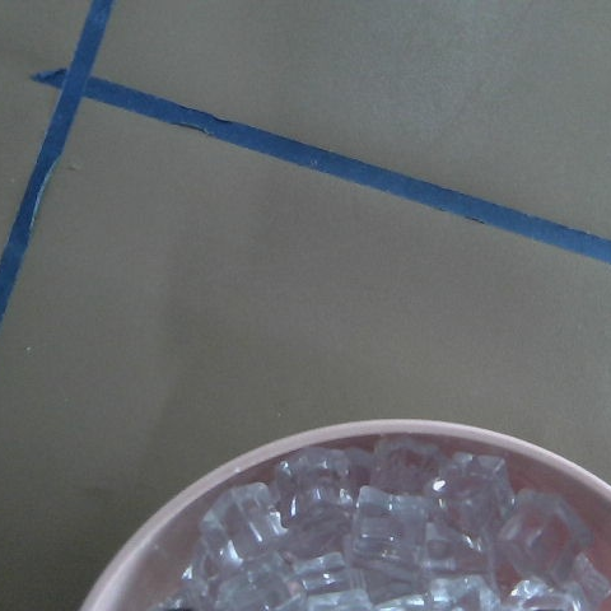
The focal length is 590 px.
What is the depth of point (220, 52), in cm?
26.9
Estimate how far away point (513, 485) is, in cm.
20.3
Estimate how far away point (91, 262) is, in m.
0.266
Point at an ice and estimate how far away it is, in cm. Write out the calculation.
Location: (542, 537)
Edge pixels: (508, 520), (576, 554)
Apparent span = √((576 − 508)² + (554 − 520)²) = 76 px
Physical span ≈ 2.6 cm
Distance from the camera = focal length × physical span / apparent span = 590 × 2.6 / 76 = 20.2 cm
